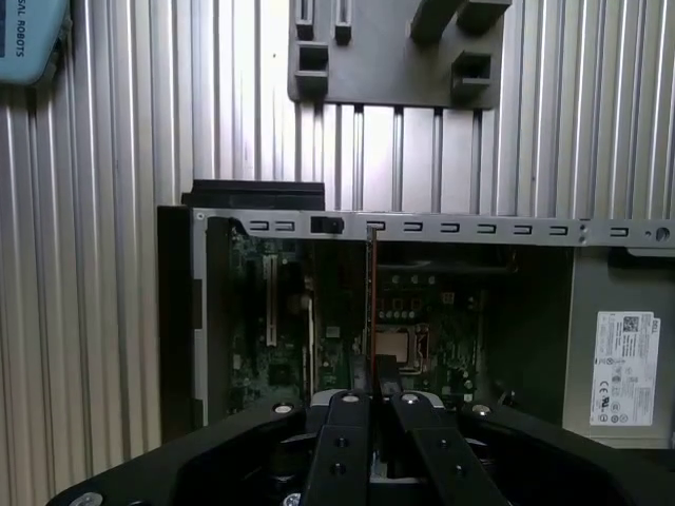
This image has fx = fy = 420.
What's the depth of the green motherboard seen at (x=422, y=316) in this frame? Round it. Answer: 41cm.
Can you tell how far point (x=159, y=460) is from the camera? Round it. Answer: 9cm.
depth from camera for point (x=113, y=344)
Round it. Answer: 42cm.
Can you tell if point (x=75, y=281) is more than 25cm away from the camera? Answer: Yes.
